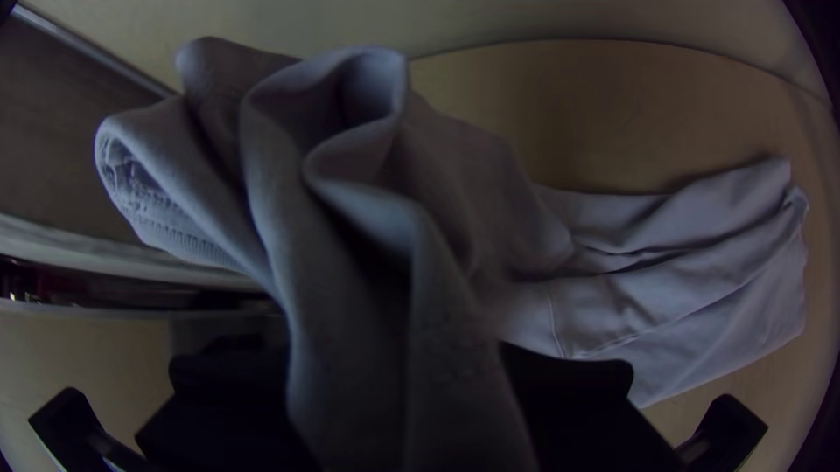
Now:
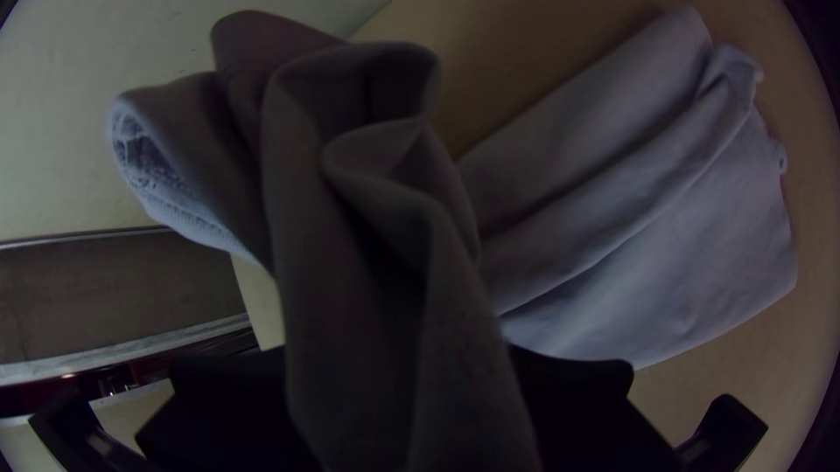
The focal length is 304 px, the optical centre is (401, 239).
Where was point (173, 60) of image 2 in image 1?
out of view
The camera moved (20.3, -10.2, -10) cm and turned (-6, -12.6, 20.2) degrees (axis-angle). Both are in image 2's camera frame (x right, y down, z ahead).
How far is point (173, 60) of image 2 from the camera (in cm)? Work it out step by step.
Match in image 1: out of view, so can't triangulate
Depth by eye ~ 19.8 cm
